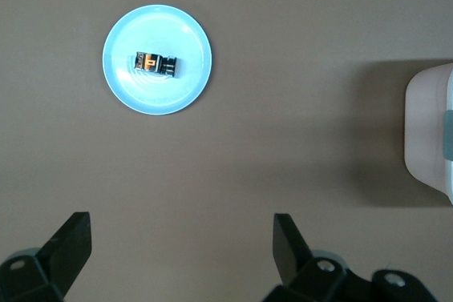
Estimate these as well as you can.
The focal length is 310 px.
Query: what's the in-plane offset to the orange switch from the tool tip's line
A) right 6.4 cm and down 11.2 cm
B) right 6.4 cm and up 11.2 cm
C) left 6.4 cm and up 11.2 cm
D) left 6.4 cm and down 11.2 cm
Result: C)
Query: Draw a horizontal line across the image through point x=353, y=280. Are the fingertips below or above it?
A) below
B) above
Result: B)
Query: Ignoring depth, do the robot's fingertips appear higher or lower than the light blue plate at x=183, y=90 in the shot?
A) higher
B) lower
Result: B)
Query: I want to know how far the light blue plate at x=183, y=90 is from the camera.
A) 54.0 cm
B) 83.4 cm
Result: A)
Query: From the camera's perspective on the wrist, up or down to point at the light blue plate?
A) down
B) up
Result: B)
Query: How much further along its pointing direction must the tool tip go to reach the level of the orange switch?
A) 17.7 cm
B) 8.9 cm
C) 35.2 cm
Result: C)
